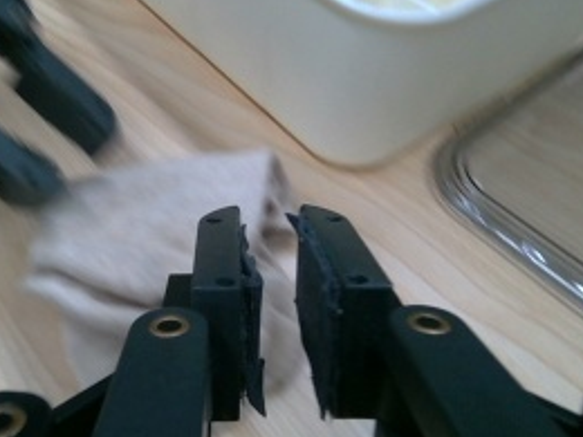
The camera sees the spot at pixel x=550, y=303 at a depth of 0.189 m.
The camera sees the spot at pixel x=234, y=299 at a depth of 0.066 m.
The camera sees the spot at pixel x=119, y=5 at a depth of 0.279 m.
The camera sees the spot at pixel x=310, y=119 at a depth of 0.205 m.
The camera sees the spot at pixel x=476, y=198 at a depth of 0.211 m.
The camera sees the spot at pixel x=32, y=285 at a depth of 0.157 m.
